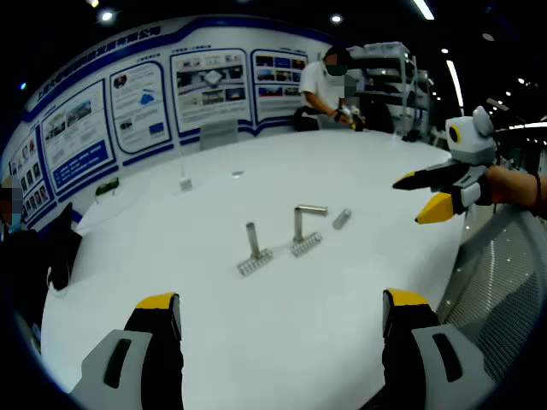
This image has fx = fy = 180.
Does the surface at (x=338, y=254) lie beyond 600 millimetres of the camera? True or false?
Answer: false
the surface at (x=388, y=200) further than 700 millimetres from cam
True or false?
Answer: false
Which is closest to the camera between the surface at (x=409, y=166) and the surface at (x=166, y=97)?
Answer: surface at (x=409, y=166)
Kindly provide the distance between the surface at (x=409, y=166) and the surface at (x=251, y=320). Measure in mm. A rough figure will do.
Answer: 752
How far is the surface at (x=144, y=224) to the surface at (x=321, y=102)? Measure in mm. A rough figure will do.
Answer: 1506
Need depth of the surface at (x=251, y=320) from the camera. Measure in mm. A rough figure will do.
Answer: 173
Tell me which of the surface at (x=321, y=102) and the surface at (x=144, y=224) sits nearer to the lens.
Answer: surface at (x=144, y=224)
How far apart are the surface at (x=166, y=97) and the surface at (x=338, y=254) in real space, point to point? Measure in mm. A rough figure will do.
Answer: 2254
